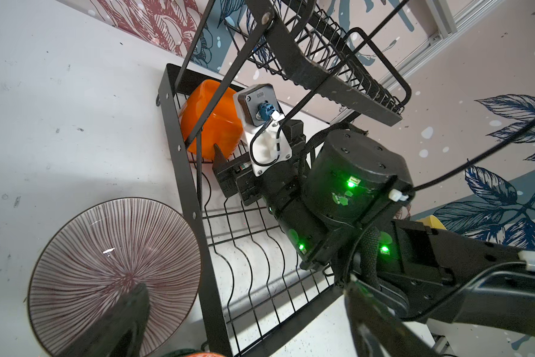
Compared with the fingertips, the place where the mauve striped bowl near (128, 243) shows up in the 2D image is higher.
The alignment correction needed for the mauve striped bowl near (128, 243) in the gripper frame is 115 millimeters to the left and 58 millimeters down.
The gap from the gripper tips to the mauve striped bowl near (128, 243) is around 157 millimeters.
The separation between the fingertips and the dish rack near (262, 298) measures 242 millimeters.
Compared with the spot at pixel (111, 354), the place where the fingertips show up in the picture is higher.
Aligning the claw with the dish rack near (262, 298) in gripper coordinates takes 26 millimeters to the right and 201 millimeters down.
